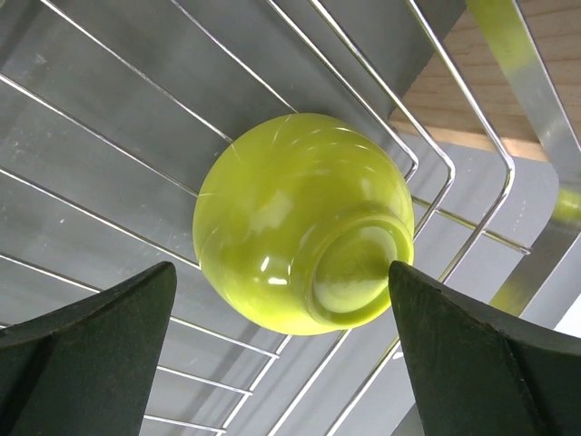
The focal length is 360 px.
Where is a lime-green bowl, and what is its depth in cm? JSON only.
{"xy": [303, 215], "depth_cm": 13.1}
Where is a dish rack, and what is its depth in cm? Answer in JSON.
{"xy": [559, 235], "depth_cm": 15.4}
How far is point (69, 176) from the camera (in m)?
0.16
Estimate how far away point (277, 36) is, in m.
0.18
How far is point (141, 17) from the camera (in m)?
0.15
